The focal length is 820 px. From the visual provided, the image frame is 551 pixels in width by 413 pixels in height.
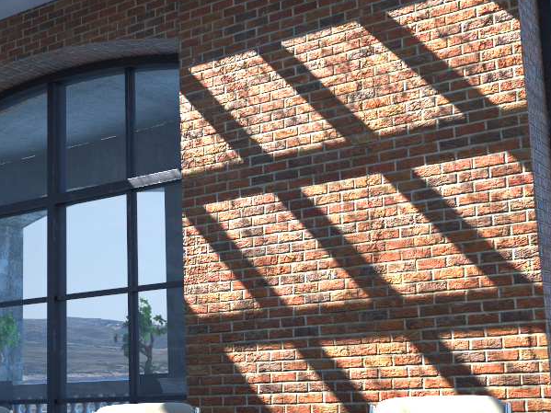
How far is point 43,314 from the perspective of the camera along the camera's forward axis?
6.99 metres

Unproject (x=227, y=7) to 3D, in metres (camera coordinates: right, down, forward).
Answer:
(-0.32, -1.34, 5.62)

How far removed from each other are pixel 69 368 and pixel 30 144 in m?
2.00

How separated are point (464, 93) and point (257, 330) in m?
1.94

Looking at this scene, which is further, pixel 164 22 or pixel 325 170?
pixel 164 22

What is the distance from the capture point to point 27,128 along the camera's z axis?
24.3ft

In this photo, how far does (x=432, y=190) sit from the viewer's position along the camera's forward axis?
179 inches

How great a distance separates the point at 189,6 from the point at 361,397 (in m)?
2.96

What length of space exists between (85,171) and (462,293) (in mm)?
3711

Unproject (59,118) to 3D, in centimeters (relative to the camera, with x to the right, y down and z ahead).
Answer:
(-183, -75, 719)

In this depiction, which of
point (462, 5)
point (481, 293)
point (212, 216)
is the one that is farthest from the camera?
point (212, 216)

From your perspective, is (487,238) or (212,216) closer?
(487,238)

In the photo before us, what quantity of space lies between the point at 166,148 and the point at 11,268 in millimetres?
1944

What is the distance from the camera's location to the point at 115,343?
6479 mm

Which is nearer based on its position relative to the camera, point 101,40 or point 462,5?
point 462,5

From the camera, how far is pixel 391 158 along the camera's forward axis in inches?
186

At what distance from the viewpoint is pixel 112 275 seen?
21.6 ft

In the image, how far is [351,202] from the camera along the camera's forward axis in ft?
15.9

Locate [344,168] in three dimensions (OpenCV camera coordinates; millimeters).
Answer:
(417, -227, 4911)

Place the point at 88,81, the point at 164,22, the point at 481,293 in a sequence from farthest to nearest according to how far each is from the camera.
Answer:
the point at 88,81, the point at 164,22, the point at 481,293

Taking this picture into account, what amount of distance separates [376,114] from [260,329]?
1.52 meters

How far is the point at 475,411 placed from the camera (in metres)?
2.78

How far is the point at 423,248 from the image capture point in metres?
4.54
